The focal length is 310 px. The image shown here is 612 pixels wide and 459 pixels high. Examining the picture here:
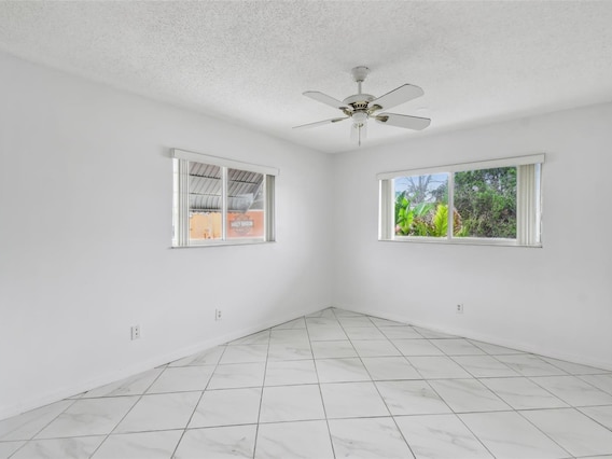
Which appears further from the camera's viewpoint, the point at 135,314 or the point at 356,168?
the point at 356,168

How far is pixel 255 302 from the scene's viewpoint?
12.6 ft

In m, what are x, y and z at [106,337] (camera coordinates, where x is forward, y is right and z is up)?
(2.59, -1.63, -0.89)

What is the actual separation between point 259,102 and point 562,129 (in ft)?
9.63

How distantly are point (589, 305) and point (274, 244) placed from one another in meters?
3.35

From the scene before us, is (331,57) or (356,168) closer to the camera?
(331,57)

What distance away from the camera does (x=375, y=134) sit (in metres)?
3.78

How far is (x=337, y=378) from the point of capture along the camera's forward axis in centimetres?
261

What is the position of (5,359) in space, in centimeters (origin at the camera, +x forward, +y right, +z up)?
(214, -199, -86)

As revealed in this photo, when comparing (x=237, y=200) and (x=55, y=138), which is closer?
(x=55, y=138)

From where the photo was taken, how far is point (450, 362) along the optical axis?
2884mm

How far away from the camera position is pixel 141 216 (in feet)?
9.20

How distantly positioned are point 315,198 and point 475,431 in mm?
3342

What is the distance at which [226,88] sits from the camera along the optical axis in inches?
102

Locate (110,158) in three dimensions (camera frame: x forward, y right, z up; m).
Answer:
(2.62, -1.61, 0.58)

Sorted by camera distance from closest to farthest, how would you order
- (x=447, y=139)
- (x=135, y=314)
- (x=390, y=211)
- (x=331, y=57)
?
(x=331, y=57), (x=135, y=314), (x=447, y=139), (x=390, y=211)

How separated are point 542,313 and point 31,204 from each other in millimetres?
4498

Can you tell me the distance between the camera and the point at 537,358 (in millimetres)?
2953

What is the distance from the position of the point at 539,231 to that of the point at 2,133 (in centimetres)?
458

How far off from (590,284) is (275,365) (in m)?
3.02

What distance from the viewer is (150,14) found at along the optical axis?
1708 mm

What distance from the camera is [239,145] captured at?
3.60 meters

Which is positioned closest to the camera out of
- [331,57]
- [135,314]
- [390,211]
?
[331,57]
